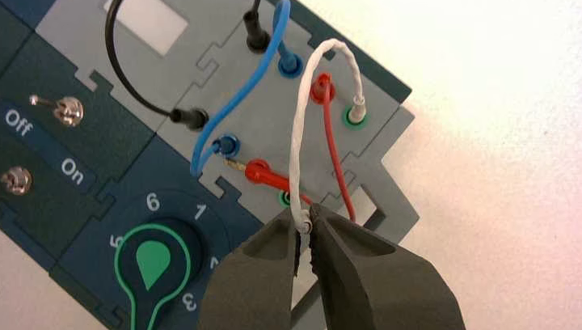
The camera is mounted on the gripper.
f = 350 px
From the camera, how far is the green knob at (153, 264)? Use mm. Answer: 179
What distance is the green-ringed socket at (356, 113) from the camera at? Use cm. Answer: 18.2
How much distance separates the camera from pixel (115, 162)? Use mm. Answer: 200
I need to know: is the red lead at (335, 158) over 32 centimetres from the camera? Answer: nope
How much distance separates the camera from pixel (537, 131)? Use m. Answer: 0.264
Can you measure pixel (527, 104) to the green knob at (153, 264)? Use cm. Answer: 28.5
